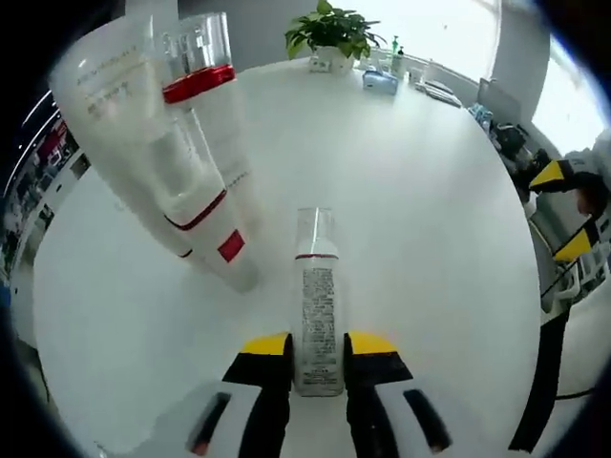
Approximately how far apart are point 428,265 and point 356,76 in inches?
30.06

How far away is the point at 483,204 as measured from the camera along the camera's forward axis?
19.6 cm

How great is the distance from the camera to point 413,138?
0.888 ft

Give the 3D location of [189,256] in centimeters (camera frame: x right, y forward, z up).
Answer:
(-8.5, 11.8, -0.9)

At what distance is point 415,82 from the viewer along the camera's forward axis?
0.604m

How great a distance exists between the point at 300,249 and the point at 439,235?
0.137 m

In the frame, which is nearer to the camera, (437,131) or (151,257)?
(151,257)

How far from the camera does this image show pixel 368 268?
149 mm

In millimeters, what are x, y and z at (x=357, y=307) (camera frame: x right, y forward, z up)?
(30, 133, -45)

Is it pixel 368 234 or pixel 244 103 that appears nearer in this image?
pixel 368 234

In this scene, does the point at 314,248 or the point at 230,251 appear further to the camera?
the point at 314,248

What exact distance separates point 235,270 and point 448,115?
631mm

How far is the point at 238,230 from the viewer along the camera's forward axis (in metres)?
0.098

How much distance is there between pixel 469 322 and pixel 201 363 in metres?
0.209

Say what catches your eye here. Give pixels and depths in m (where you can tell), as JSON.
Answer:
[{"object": "clear bottle", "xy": [318, 315]}, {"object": "red-collared bottle", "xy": [205, 105], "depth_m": 0.074}, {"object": "red label", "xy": [231, 247], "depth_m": 0.097}, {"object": "white tube", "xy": [124, 123]}, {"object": "potted plant", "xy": [329, 29]}, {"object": "white table", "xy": [430, 220], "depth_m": 0.176}]

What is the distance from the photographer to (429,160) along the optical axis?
0.237m

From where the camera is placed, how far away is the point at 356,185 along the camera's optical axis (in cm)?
19.8

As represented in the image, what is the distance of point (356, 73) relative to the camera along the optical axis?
0.600 m
